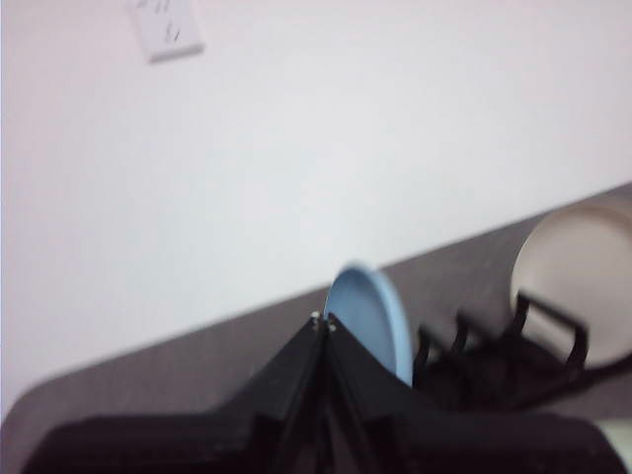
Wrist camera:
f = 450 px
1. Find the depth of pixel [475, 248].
87.1 centimeters
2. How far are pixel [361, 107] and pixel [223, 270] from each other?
38.6 centimeters
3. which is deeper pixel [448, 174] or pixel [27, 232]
pixel [448, 174]
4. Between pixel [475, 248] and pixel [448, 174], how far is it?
15.5 centimeters
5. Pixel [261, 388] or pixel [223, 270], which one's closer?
pixel [261, 388]
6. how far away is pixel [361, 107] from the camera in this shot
81.3 centimeters
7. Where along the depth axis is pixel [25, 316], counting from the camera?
73.5 centimeters
